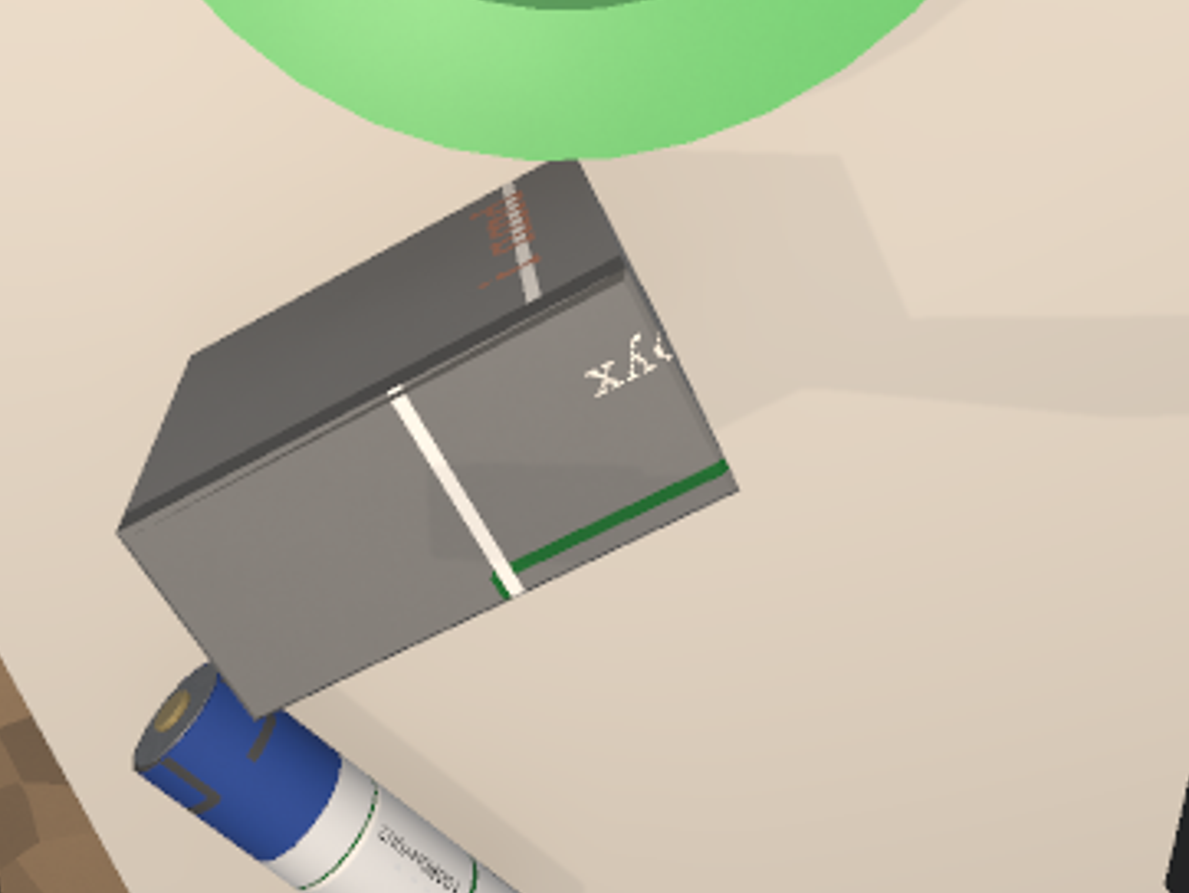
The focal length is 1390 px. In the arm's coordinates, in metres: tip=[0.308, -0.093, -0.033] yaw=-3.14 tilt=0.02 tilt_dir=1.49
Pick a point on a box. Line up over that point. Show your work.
Box: pixel (418, 444)
Going straight down, the gripper lands at: (527, 481)
Offset right in the picture ≈ -0.011 m
Offset up in the picture ≈ 0.005 m
Picture right, in the arm's axes = (cos(yaw), sin(yaw)) = (cos(-3.14), sin(-3.14)) = (-1.000, -0.002)
Picture up, in the arm's axes = (-sin(yaw), cos(yaw)) = (0.002, -1.000)
Move = offset right · picture right + offset up · picture up = -0.011 · (-1.000, -0.002) + 0.005 · (0.002, -1.000) = (0.011, -0.005) m
Goal = tip + move = (0.308, -0.093) + (0.011, -0.005) = (0.319, -0.098) m
Length of the move = √(0.011² + (-0.005)²) = 0.012 m
Already lined up (within 0.02 m)? 0.012 < 0.02, so yes
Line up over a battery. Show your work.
Battery: pixel (336, 838)
Going straight down, the gripper lands at: (527, 481)
Offset right in the picture ≈ -0.027 m
Offset up in the picture ≈ -0.077 m
Picture right, in the arm's axes = (cos(yaw), sin(yaw)) = (cos(-3.14), sin(-3.14)) = (-1.000, -0.002)
Picture up, in the arm's axes = (-sin(yaw), cos(yaw)) = (0.002, -1.000)
Move = offset right · picture right + offset up · picture up = -0.027 · (-1.000, -0.002) + (-0.077) · (0.002, -1.000) = (0.027, 0.077) m
Goal = tip + move = (0.308, -0.093) + (0.027, 0.077) = (0.335, -0.016) m
Length of the move = √(0.027² + 0.077²) = 0.082 m
Already lined up (within 0.02 m)? 0.082 ≥ 0.02, so no
